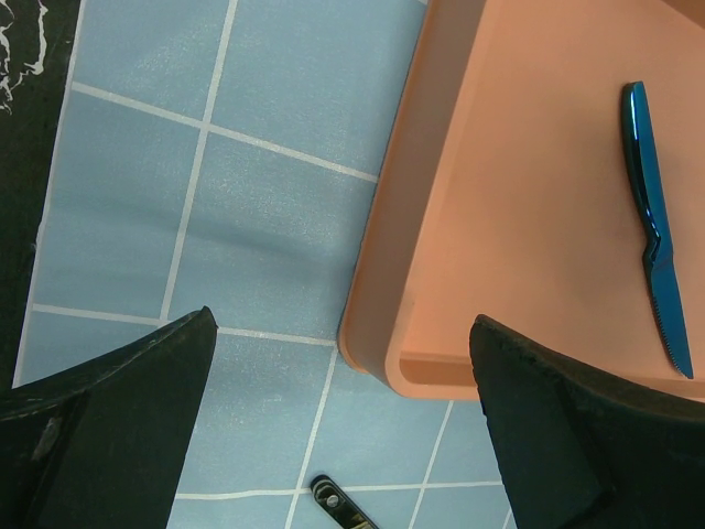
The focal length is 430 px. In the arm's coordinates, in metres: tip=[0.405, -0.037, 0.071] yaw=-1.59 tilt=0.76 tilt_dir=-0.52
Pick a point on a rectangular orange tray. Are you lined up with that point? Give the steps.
Rectangular orange tray: at (505, 219)
Spot straight below the gripper: (293, 285)
Gap right in the picture ≈ 0.106 m
Gap up in the picture ≈ 0.027 m
Picture right, in the arm's axes = (cos(yaw), sin(yaw)) = (cos(-1.59), sin(-1.59)) = (-0.019, -1.000)
Picture up, in the arm's axes = (-sin(yaw), cos(yaw)) = (1.000, -0.019)
Move = gap right × picture right + gap up × picture up = 0.106 × (-0.019, -1.000) + 0.027 × (1.000, -0.019) = (0.025, -0.107) m
Target = tip + move = (0.405, -0.037) + (0.025, -0.107) = (0.430, -0.144) m
Length of the move = √(0.025² + (-0.107)²) = 0.110 m
Lined up (within 0.02 m)? 0.110 ≥ 0.02, so no
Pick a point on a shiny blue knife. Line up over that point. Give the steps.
Shiny blue knife: at (637, 132)
Spot straight below the gripper: (293, 285)
Gap right in the picture ≈ 0.186 m
Gap up in the picture ≈ 0.072 m
Picture right, in the arm's axes = (cos(yaw), sin(yaw)) = (cos(-1.59), sin(-1.59)) = (-0.019, -1.000)
Picture up, in the arm's axes = (-sin(yaw), cos(yaw)) = (1.000, -0.019)
Move = gap right × picture right + gap up × picture up = 0.186 × (-0.019, -1.000) + 0.072 × (1.000, -0.019) = (0.068, -0.187) m
Target = tip + move = (0.405, -0.037) + (0.068, -0.187) = (0.473, -0.224) m
Length of the move = √(0.068² + (-0.187)²) = 0.199 m
Already lined up (within 0.02 m)? 0.199 ≥ 0.02, so no
